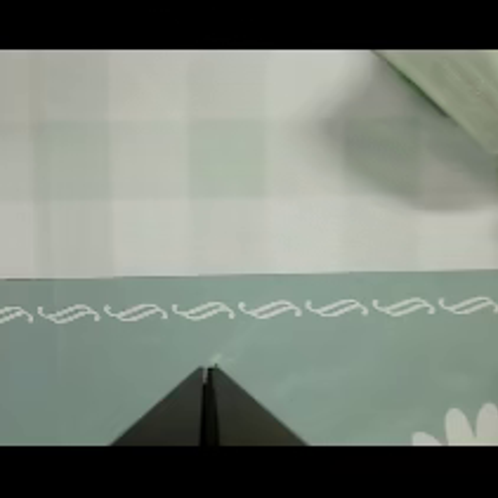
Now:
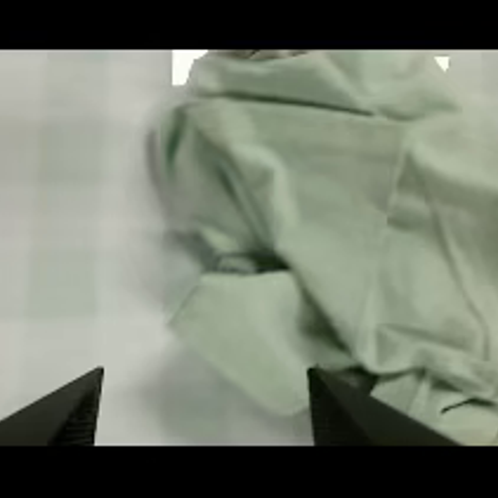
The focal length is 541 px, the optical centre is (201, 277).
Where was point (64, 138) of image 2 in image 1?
out of view
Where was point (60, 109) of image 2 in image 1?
out of view
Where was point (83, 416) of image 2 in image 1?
on the gripper
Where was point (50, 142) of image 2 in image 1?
out of view
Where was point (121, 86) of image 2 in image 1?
out of view
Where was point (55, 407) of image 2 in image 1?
on the gripper
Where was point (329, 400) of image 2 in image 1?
on the gripper
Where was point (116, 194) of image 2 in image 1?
out of view
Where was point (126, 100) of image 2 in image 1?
out of view
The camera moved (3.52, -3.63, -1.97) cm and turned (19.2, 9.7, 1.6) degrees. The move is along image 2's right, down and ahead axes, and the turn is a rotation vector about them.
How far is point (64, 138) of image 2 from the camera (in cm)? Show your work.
In image 1: out of view, so can't triangulate
Depth ≈ 35.7 cm
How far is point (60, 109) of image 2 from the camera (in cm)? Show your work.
In image 1: out of view, so can't triangulate
Depth ≈ 35.7 cm
